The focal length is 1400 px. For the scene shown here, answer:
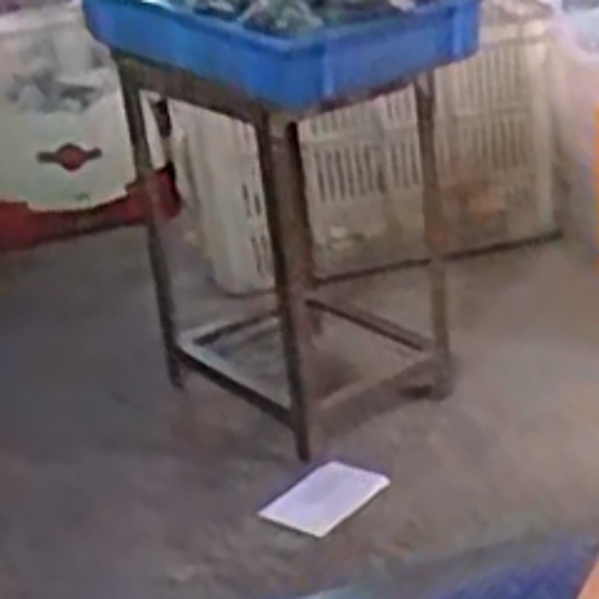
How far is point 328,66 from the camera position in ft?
4.427

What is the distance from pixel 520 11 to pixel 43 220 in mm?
861

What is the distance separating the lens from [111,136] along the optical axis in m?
2.434

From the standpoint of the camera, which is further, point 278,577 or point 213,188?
point 213,188

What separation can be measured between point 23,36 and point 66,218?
369 millimetres

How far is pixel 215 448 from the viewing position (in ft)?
5.641

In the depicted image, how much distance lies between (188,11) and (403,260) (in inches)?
28.51

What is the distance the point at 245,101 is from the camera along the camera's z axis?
1415 millimetres

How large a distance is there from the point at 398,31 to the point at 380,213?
68.8 centimetres

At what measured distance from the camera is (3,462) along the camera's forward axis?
1664 millimetres

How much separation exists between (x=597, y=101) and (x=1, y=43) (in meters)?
1.087

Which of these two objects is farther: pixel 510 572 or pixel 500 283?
pixel 500 283

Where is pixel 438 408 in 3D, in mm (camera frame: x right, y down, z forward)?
(168, 132, 1690)

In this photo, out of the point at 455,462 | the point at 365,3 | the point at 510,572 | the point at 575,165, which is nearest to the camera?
the point at 510,572

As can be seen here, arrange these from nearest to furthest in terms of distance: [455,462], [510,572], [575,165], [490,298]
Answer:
[510,572] → [455,462] → [490,298] → [575,165]

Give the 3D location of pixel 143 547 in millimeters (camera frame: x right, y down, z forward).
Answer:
(-169, 272, 1545)

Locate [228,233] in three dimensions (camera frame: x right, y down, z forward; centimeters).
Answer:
(-10.0, -9.4, 202.9)

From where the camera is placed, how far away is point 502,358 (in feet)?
5.711

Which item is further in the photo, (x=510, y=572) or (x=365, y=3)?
(x=365, y=3)

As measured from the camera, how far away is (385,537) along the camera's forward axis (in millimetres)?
1501

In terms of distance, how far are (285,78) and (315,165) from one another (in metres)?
0.643

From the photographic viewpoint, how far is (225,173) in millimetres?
2072

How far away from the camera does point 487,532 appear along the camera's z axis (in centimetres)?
142.9
